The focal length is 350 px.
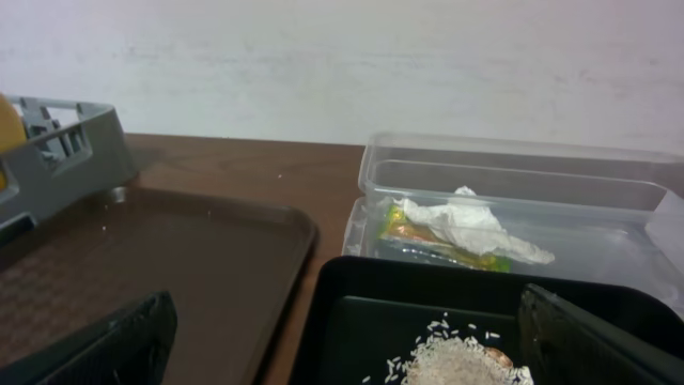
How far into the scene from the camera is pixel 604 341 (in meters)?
0.064

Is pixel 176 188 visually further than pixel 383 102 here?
No

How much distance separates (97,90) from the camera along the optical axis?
2.044 ft

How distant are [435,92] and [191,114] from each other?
1.408 ft

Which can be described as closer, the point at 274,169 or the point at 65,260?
the point at 65,260

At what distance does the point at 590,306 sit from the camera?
0.941ft

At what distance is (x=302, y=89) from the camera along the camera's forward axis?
0.583 meters

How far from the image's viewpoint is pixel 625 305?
275mm

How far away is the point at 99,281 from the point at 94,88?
17.95 inches

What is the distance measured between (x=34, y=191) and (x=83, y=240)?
0.239 ft

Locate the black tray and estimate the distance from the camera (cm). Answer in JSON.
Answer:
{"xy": [353, 289], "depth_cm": 31.3}

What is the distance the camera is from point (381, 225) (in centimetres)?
37.4

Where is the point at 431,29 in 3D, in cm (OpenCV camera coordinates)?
(13.9, -24.3, 51.9)

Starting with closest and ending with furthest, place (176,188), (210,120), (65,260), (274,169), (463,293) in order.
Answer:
(463,293) → (65,260) → (176,188) → (274,169) → (210,120)

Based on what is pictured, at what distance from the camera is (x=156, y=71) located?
1.948ft

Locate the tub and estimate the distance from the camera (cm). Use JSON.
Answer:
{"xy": [513, 183], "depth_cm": 38.8}

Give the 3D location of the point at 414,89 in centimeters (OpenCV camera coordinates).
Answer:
(12.3, -16.5, 56.4)

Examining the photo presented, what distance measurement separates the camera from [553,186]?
38.4 cm

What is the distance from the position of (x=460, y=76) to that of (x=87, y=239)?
551mm
